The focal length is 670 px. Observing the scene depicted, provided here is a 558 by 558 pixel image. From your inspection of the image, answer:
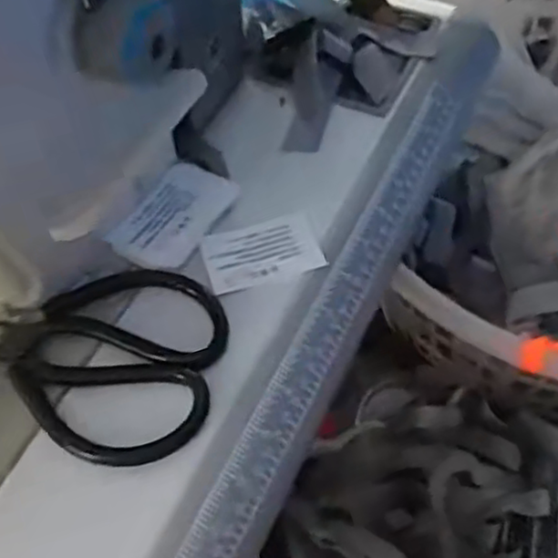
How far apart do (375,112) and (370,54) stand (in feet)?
0.15

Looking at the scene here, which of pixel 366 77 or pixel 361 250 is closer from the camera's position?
pixel 361 250

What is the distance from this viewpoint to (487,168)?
2.197ft

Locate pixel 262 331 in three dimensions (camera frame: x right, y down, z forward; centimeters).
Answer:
(-0.9, 2.8, 36.2)

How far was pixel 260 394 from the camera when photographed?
0.34m

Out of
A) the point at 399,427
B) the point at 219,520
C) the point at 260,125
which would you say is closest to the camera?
the point at 219,520

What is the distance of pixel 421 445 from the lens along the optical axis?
2.125 ft

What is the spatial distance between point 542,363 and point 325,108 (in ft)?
0.77

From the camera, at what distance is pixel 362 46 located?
0.46 m

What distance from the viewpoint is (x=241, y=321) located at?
14.27 inches

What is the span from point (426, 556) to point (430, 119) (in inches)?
15.93

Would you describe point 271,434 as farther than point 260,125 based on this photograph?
No

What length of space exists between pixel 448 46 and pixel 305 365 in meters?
0.26

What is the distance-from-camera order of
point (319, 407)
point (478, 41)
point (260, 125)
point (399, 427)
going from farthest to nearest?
point (399, 427), point (478, 41), point (260, 125), point (319, 407)

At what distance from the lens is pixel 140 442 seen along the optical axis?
0.32 metres

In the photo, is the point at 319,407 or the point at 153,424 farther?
the point at 319,407

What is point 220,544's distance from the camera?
313 millimetres

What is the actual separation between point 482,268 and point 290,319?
287mm

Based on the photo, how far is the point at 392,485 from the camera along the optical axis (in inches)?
25.49

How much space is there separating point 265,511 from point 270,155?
214 millimetres

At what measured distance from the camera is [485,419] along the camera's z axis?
651mm

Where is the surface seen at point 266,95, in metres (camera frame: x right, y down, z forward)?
(-0.008, -0.126, 0.456)

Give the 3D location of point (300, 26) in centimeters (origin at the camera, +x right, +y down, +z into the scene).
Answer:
(1.5, -17.4, 45.9)
